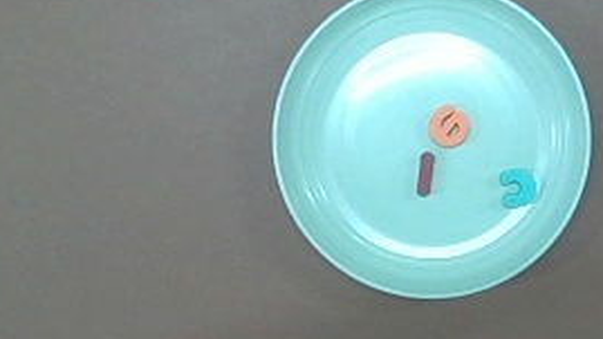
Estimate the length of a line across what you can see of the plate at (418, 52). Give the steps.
Actual span ≈ 19.6 cm
Edge pixels: (274, 139), (590, 139)
Span in the image = 590 − 274 = 316 px
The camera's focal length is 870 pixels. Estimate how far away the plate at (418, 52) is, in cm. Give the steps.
Distance = focal length × actual span ÷ span in the image = 870 × 19.6 ÷ 316 = 54.0 cm
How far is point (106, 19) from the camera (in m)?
0.554
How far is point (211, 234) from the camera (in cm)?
56.8
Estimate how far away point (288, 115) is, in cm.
54.2
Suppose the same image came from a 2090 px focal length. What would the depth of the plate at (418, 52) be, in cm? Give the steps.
Distance = focal length × actual span ÷ span in the image = 2090 × 19.6 ÷ 316 = 129.6 cm
